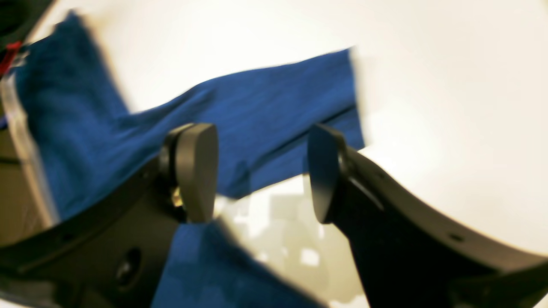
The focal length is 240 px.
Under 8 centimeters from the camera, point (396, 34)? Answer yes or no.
no
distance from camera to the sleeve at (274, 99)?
approx. 19.9 centimeters
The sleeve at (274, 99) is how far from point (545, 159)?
approx. 17.7 centimeters
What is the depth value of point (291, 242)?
approx. 17.1 centimeters
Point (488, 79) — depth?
approx. 14.6 centimeters
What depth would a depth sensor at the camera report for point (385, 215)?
approx. 6.4 centimeters
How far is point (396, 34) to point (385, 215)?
approx. 15.7 centimeters
